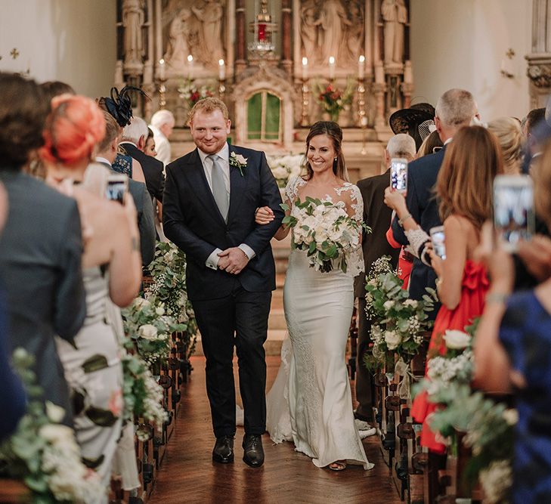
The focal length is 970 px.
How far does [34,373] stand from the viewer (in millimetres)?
2641

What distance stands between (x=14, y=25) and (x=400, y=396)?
6.68 metres

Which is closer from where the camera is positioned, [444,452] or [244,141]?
[444,452]

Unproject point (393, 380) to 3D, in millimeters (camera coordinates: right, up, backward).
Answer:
(642, -700, -5285)

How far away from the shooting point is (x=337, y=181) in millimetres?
5965

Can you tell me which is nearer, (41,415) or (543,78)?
(41,415)

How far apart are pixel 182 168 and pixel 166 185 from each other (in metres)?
0.14

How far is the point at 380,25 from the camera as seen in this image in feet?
48.1

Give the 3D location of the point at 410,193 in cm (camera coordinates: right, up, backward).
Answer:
(65, 28, -470)

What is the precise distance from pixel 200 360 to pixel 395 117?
337cm

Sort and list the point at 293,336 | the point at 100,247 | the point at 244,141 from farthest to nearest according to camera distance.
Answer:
the point at 244,141 → the point at 293,336 → the point at 100,247

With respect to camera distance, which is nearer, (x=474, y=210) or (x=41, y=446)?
(x=41, y=446)

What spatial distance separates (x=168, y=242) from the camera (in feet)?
24.1

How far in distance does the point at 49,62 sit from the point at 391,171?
758 centimetres

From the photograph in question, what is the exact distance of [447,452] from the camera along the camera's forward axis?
385cm

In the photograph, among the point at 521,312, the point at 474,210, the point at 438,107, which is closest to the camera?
the point at 521,312

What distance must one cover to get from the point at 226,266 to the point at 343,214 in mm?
777

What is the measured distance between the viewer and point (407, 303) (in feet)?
15.2

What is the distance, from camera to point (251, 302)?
559 cm

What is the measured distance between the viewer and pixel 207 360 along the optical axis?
5.75m

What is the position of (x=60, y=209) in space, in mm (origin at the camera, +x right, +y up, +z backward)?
(-581, 115, -2627)

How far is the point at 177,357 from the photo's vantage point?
707cm

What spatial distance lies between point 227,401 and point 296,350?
583 millimetres
